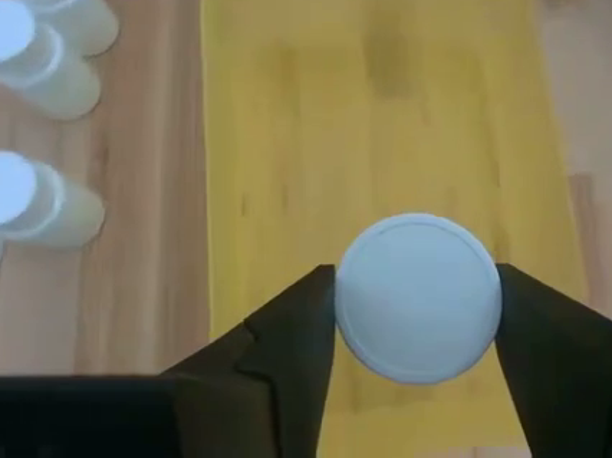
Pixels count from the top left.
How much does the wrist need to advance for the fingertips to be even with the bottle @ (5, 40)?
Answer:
Approx. 143 millimeters.
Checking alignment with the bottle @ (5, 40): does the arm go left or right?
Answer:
The bottle @ (5, 40)? left.
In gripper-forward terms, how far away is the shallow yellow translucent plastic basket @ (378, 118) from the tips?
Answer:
221 millimeters.
